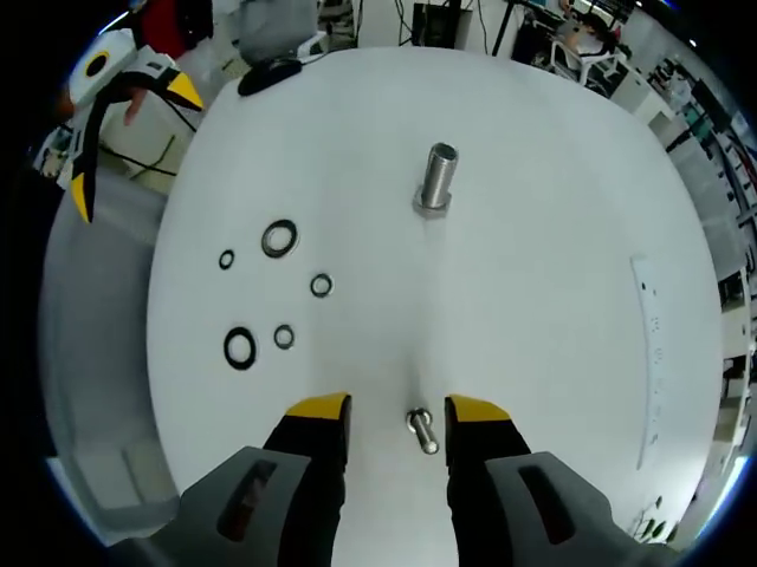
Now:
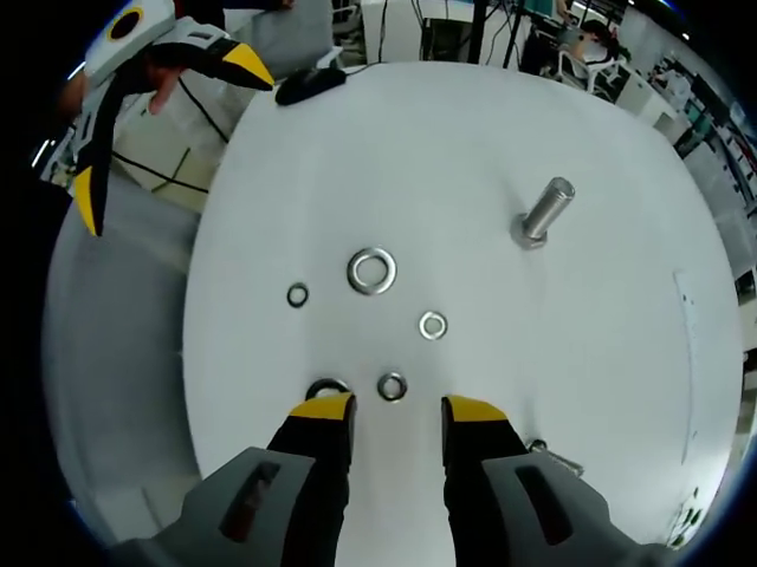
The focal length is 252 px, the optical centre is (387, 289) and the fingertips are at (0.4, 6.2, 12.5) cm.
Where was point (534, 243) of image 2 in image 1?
[432, 212]
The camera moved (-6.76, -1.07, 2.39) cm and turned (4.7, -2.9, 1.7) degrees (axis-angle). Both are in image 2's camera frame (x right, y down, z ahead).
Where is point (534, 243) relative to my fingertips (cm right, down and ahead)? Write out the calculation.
Same point in image 1: (432, 212)
Lens distortion: too large to triangulate
Depth ~ 16.8 cm
Right of the camera ~ 11.2 cm
Down from the camera ~ -3.5 cm
Offset = (right, down, depth) - fingertips = (11.2, -3.5, 16.8) - (0.4, 6.2, 12.5) = (10.8, -9.7, 4.3) cm
Would the fingertips close on that exact spot? no
